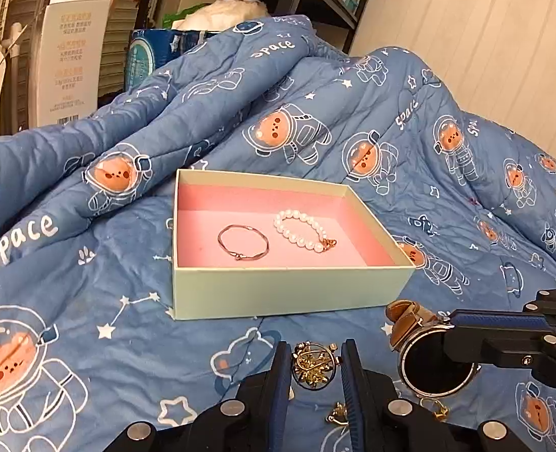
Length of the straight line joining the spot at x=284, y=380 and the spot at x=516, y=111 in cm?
156.3cm

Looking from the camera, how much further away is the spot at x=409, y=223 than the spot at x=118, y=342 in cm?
26.6cm

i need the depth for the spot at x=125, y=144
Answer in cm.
29.2cm

